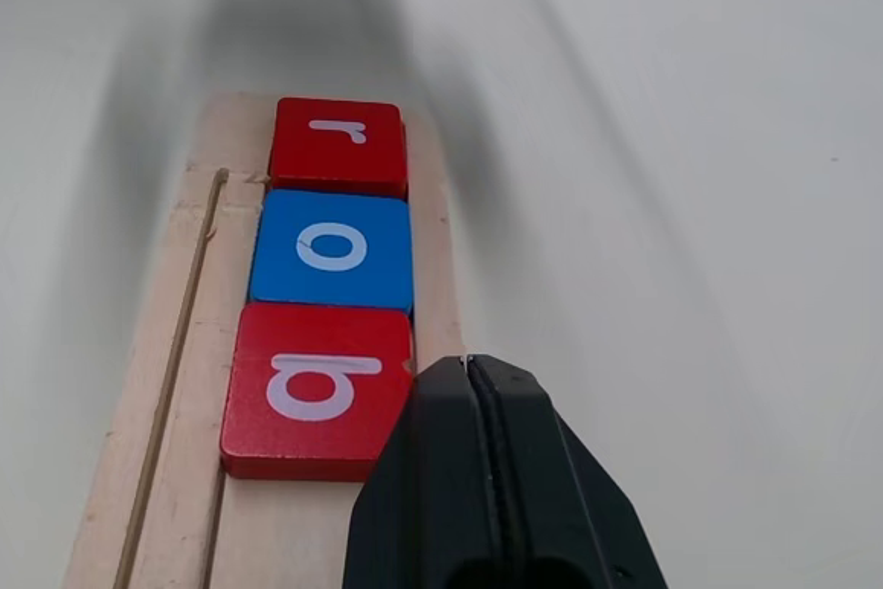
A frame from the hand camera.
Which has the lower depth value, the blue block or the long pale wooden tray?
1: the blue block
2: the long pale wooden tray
2

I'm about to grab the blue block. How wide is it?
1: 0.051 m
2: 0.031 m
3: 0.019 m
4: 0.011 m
2

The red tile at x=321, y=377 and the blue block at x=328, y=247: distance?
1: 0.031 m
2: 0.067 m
1

